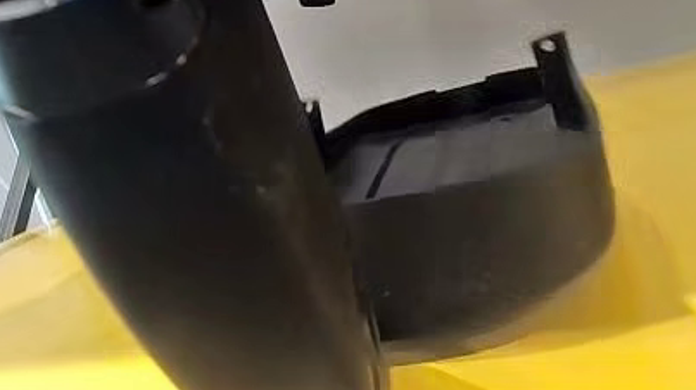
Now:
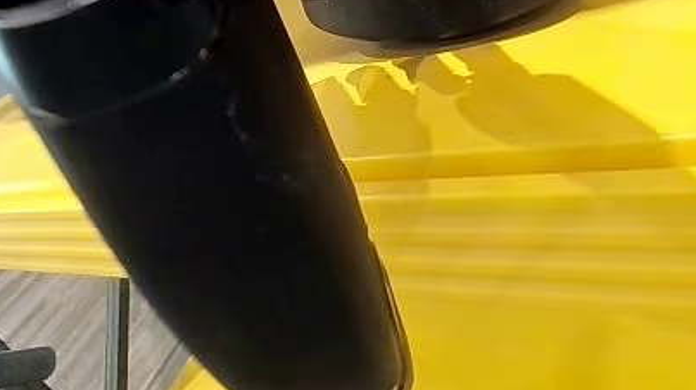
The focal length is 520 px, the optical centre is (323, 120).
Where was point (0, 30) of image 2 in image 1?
on the gripper
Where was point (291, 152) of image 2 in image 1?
on the gripper
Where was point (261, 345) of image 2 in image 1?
on the gripper
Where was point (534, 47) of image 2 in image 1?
[629, 351]
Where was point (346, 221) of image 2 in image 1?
on the gripper
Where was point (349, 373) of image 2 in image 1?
on the gripper
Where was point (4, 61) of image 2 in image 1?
on the gripper
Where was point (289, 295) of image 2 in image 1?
on the gripper
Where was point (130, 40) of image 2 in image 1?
on the gripper
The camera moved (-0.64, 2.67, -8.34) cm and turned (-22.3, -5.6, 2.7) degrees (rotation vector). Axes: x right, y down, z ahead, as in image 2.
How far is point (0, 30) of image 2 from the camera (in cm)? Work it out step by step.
Same point in image 1: it moves with the camera, so can't triangulate
Depth by eye ≈ 5.0 cm
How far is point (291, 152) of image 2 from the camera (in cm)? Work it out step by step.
Same point in image 1: it moves with the camera, so can't triangulate
Depth by eye ≈ 6.0 cm
